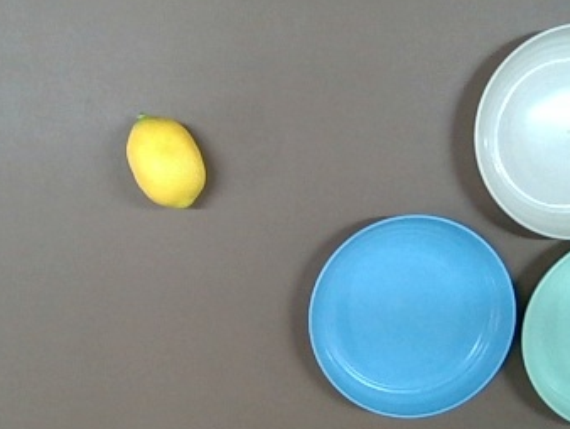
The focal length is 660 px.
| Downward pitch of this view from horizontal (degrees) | 83° |
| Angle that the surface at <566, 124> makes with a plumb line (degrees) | 89° |
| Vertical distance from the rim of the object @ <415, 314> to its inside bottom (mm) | 15 mm |
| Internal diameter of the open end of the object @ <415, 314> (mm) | 187 mm |
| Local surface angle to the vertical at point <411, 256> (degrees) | 87° |
